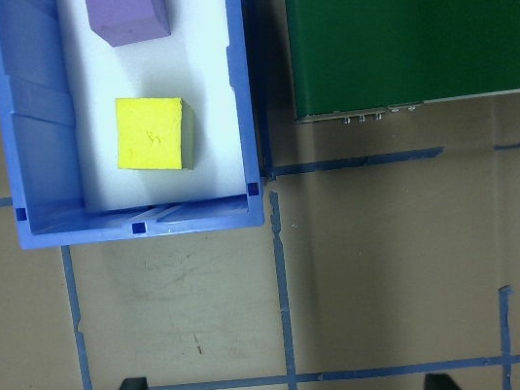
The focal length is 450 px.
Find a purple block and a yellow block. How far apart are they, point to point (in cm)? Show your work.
Purple block: at (127, 14), depth: about 40.0 cm
Yellow block: at (149, 133), depth: about 40.8 cm
Offset across the image: about 10.7 cm
Depth offset = 40.8 - 40.0 = 0.8 cm
Straight-line distance = sqrt(offset across the image^2 + depth offset^2) = sqrt(10.7^2 + 0.8^2) = 10.7 cm
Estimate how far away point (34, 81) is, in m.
0.40
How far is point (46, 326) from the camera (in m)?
0.53
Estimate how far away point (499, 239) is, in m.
0.49
